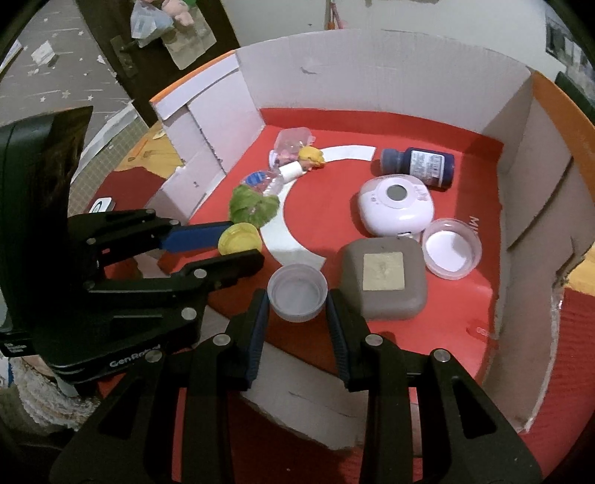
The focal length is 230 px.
What depth does the camera see the point at (x=422, y=231) at? From the viewpoint of this photo, the point at (x=422, y=231) is 13.0 centimetres away.
Next, the distance between the point at (x=428, y=250) and the point at (x=331, y=373). Between the point at (x=428, y=250) and the point at (x=331, y=373), the distance is 9.3 centimetres.
What is the depth value of the point at (x=428, y=250)? The range from the camera to the point at (x=428, y=250) is 12.6 centimetres.
What's the distance to the point at (x=270, y=418) from the camera position? The point at (x=270, y=418) appears at a camera distance of 10.5 centimetres.
What distance is the point at (x=195, y=220) from the camera at? The distance from the camera to the point at (x=195, y=220) is 20.2 centimetres.
Depth-wise, the point at (x=285, y=51) or the point at (x=331, y=373): which comes first? Between the point at (x=285, y=51) and the point at (x=331, y=373), the one closer to the camera is the point at (x=331, y=373).
